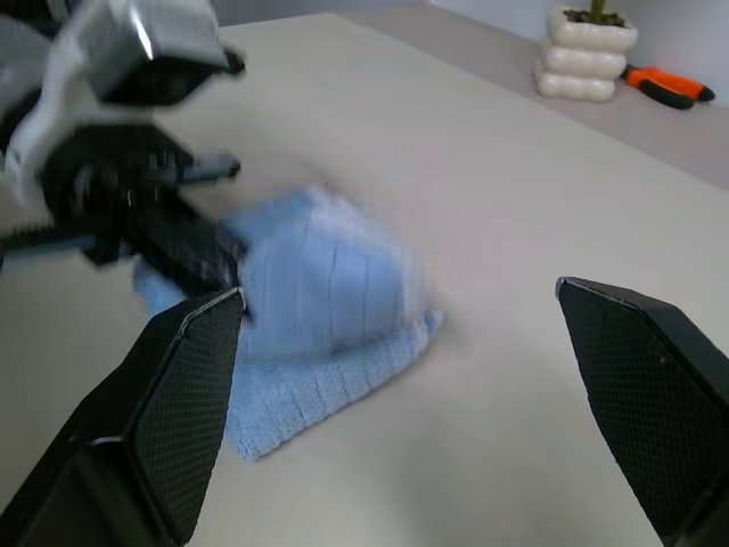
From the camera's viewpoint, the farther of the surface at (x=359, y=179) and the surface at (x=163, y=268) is the surface at (x=359, y=179).
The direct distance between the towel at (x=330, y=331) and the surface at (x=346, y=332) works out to 0.8 centimetres.
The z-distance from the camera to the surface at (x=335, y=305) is 20.6 centimetres.
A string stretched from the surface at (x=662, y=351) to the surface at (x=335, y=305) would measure 15.0 centimetres.
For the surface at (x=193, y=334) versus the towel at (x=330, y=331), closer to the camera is the surface at (x=193, y=334).
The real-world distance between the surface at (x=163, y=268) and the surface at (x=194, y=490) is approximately 13.8 centimetres.
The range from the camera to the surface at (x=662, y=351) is 6.8 centimetres.
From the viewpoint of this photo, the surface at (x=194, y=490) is 7.1 centimetres away.
